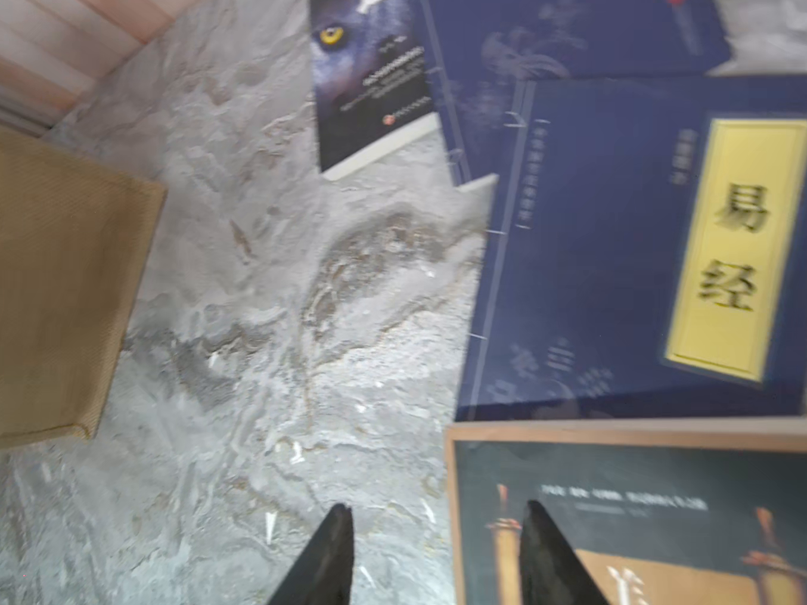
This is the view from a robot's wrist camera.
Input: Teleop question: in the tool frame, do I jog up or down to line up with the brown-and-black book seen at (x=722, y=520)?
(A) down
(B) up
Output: A
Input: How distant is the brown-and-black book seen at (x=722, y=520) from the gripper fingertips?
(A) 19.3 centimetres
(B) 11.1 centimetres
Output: B
